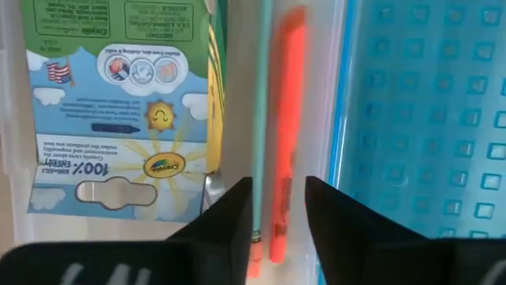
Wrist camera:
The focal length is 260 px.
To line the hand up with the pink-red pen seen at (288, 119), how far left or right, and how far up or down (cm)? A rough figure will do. right: 1 centimetre, up: 2 centimetres
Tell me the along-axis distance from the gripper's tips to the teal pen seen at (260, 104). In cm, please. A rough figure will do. 4 centimetres
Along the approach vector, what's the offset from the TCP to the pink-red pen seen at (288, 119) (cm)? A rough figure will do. 4 centimetres
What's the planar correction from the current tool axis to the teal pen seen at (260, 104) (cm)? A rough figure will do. left: 1 centimetre, up: 3 centimetres
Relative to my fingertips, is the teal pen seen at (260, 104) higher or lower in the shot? higher
